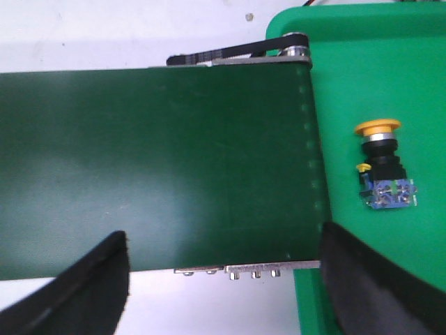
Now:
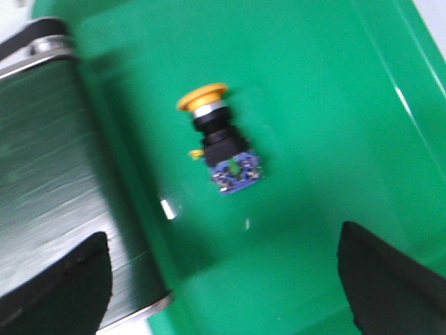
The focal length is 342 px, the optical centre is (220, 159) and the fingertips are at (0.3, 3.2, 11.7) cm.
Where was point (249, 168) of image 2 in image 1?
[405, 194]
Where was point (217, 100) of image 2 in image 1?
[390, 132]
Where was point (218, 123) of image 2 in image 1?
[385, 150]
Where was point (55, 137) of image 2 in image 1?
[294, 118]
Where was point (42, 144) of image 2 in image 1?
[286, 120]
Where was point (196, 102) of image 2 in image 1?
[372, 130]
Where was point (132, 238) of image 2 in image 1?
[324, 208]
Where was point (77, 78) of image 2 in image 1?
[309, 81]
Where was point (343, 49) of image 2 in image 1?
out of view
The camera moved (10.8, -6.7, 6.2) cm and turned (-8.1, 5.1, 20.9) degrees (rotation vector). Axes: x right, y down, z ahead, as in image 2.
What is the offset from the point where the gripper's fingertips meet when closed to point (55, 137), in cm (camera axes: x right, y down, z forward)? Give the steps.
In image 1: (294, 118)
Lens distortion: small
Corrected for the turn = (294, 118) rotated by (8.1, -5.1, -20.9) degrees = (237, 51)
Disparity in x = 237 − 55 = 182 px
Pixels from centre = 237 − 220 = 17 px
Depth = (focal length × move right − pixels from centre × move ahead) ÷ disparity = (342 × 10.8 − 17 × 6.2) ÷ 182 = (3693.6 − 105.4) ÷ 182 = 3588.2 ÷ 182 = 19.7 cm
Right of the camera = (x − centre x) × depth ÷ focal length = (55 − 220) × 19.7 ÷ 342 = -9.5 cm
Down from the camera = (y − centre y) × depth ÷ focal length = (137 − 159) × 19.7 ÷ 342 = -1.3 cm
Offset = (right, down, depth) − fingertips = (-9.5, -1.3, 19.7) − (0.3, 3.2, 11.7) = (-9.8, -4.5, 8.0) cm
Would the fingertips close on that exact spot? no
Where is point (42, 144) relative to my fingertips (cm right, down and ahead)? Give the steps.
In image 1: (286, 120)
Lens distortion: small
Corrected for the turn = (286, 120) rotated by (8.1, -5.1, -20.9) degrees = (230, 56)
Disparity in x = 230 − 42 = 188 px
Pixels from centre = 230 − 220 = 10 px
Depth = (focal length × move right − pixels from centre × move ahead) ÷ disparity = (342 × 10.8 − 10 × 6.2) ÷ 188 = (3693.6 − 62) ÷ 188 = 3631.6 ÷ 188 = 19.3 cm
Right of the camera ≈ -9.9 cm
Down from the camera ≈ -0.8 cm
Offset = (right, down, depth) − fingertips = (-9.9, -0.8, 19.3) − (0.3, 3.2, 11.7) = (-10.2, -4.0, 7.6) cm
Would the fingertips close on that exact spot? no
